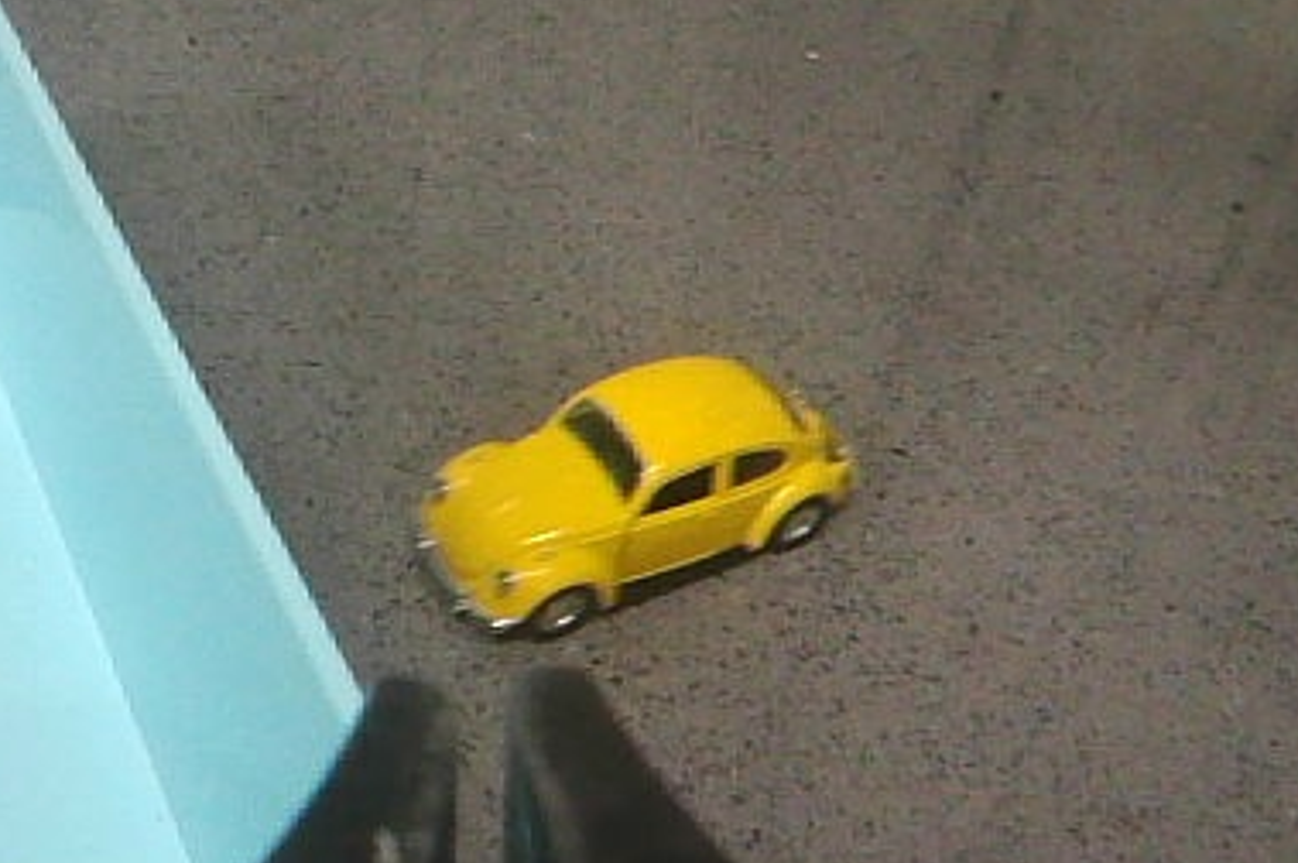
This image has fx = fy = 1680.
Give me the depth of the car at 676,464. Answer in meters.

About 0.38 meters

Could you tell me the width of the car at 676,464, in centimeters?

About 5 centimeters

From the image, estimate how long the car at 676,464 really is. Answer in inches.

About 4 inches

